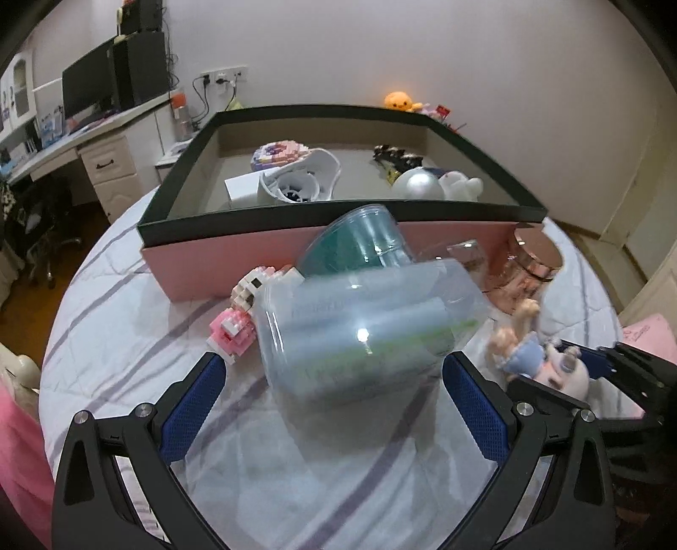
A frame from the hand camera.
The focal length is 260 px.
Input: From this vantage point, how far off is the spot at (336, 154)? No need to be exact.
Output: Maybe 28 centimeters.
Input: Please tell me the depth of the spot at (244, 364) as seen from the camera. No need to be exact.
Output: It's about 12 centimeters away.
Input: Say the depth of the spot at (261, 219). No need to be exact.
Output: About 12 centimeters from the camera.
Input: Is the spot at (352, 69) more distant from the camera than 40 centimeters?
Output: yep
